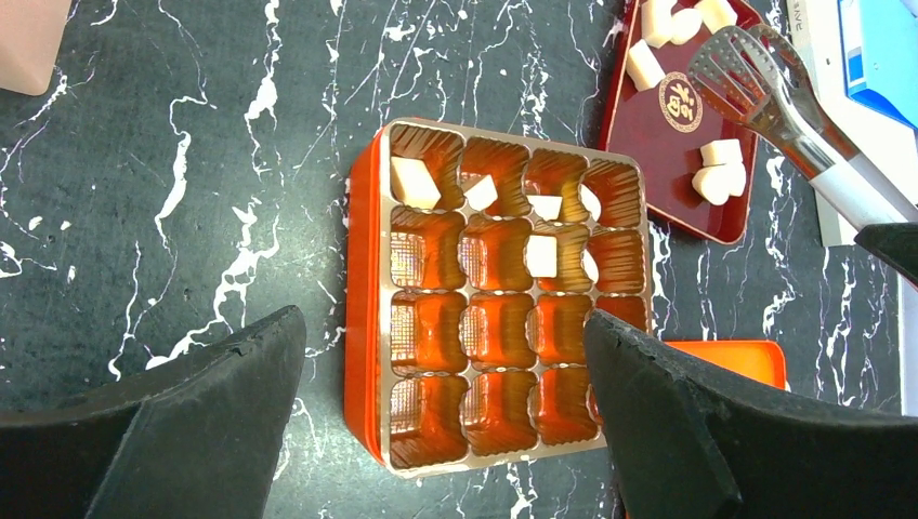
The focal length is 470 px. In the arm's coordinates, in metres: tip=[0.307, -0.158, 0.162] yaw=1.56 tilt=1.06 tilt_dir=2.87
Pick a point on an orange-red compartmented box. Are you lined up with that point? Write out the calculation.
Orange-red compartmented box: at (363, 292)
Spot straight below the gripper: (364, 320)
Gap right in the picture ≈ 0.002 m
Gap up in the picture ≈ 0.014 m
Picture right, in the arm's axes = (cos(yaw), sin(yaw)) = (cos(1.56), sin(1.56)) = (0.011, 1.000)
Picture up, in the arm's axes = (-sin(yaw), cos(yaw)) = (-1.000, 0.011)
Move = gap right · picture right + gap up · picture up = 0.002 · (0.011, 1.000) + 0.014 · (-1.000, 0.011) = (-0.014, 0.002) m
Goal = tip + move = (0.307, -0.158) + (-0.014, 0.002) = (0.293, -0.156) m
Length of the move = √((-0.014)² + 0.002²) = 0.014 m
Lined up (within 0.02 m)? 0.014 < 0.02, so yes
